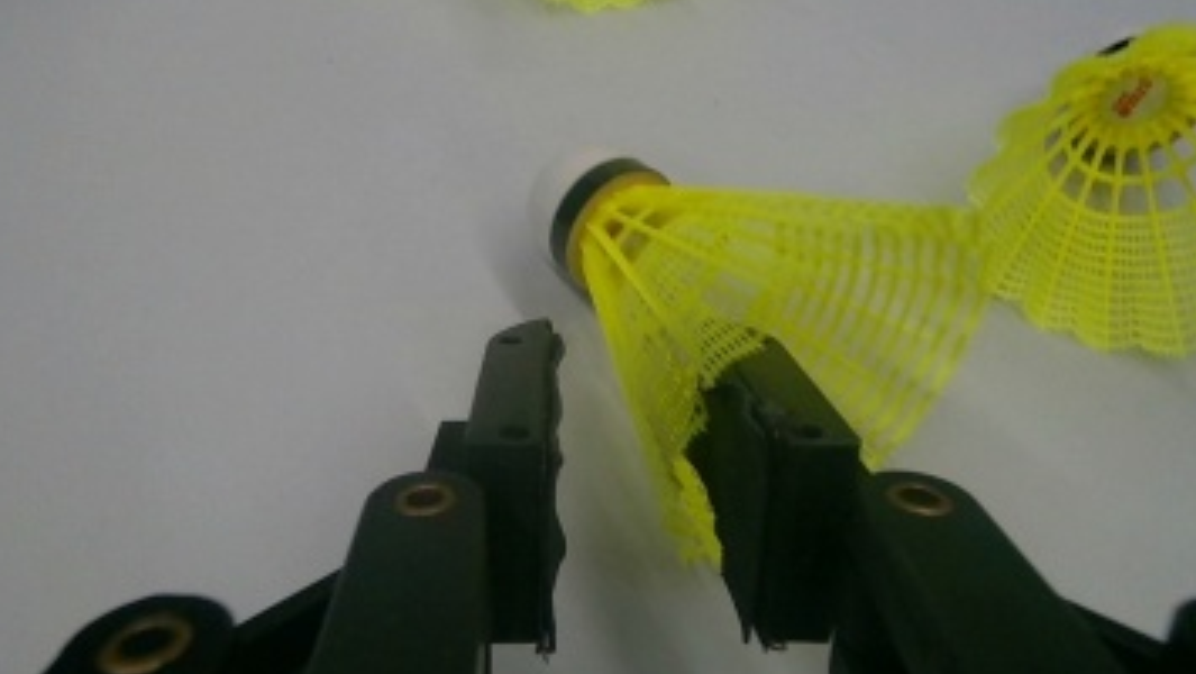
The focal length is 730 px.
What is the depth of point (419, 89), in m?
0.187
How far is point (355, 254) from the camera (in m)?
0.159
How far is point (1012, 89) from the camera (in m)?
0.192
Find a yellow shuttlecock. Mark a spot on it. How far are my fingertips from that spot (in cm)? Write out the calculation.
Where the fingertips would meet: at (621, 390), depth ~ 11.2 cm
Yellow shuttlecock: at (1130, 183), depth ~ 16.5 cm
Ahead = object depth - fingertip depth = 16.5 - 11.2 = 5.3 cm
Right of the fingertips ~ 12.0 cm
Down from the fingertips ~ -4.3 cm
Straight-line distance = sqrt(ahead**2 + right**2 + down**2) = sqrt(5.3**2 + 12.0**2 + (-4.3)**2) = 13.8 cm
